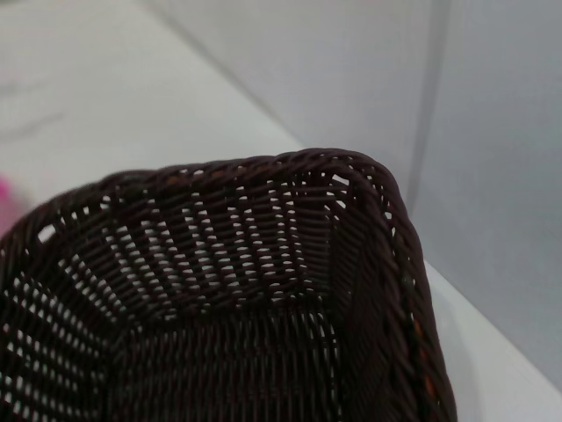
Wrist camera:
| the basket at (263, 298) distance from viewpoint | 37.2 cm. |
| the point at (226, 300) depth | 36.9 cm. |
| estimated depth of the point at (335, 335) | 35.1 cm. |
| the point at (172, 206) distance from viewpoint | 31.3 cm. |
